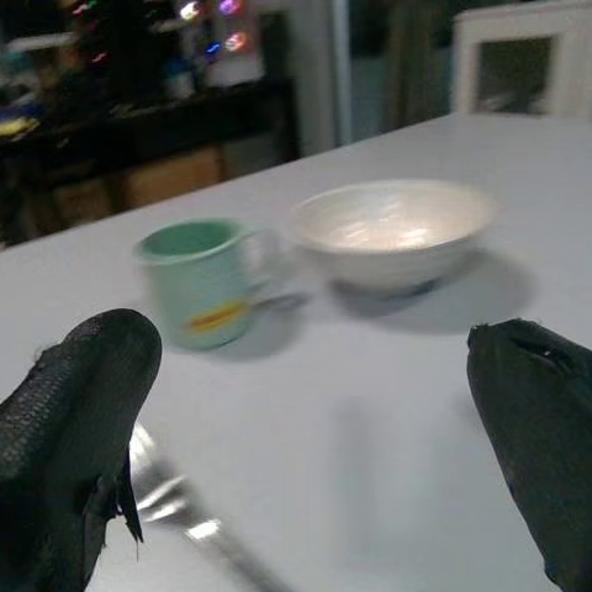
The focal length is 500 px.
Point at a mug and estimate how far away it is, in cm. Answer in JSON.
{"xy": [199, 280], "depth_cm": 33.8}
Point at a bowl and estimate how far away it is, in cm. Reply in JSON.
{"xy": [394, 232], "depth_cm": 45.0}
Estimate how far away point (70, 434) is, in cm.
6.5
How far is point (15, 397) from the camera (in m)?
0.067
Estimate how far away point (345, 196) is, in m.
0.455
